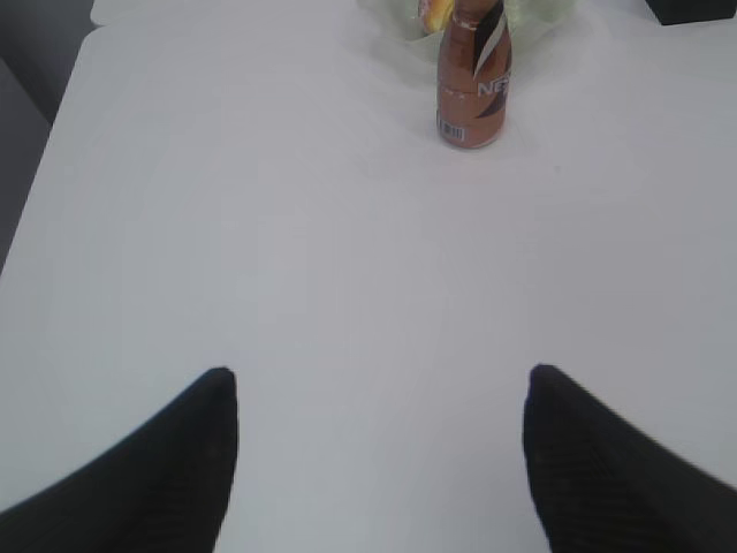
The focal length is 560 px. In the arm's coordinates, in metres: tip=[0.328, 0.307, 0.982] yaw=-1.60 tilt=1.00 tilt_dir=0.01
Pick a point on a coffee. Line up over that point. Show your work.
Coffee: pixel (472, 91)
Going straight down, the gripper lands: below the picture
Gap right in the picture ≈ 0.065 m
Gap up in the picture ≈ 0.312 m
Picture right, in the arm's axes = (cos(yaw), sin(yaw)) = (cos(-1.60), sin(-1.60)) = (-0.029, -1.000)
Picture up, in the arm's axes = (-sin(yaw), cos(yaw)) = (1.000, -0.029)
Move = gap right × picture right + gap up × picture up = 0.065 × (-0.029, -1.000) + 0.312 × (1.000, -0.029) = (0.310, -0.074) m
Target = tip + move = (0.328, 0.307) + (0.310, -0.074) = (0.638, 0.233) m
Distance to move = √(0.310² + (-0.074)²) = 0.319 m
Lined up already (within 0.02 m)? 0.319 ≥ 0.02, so no
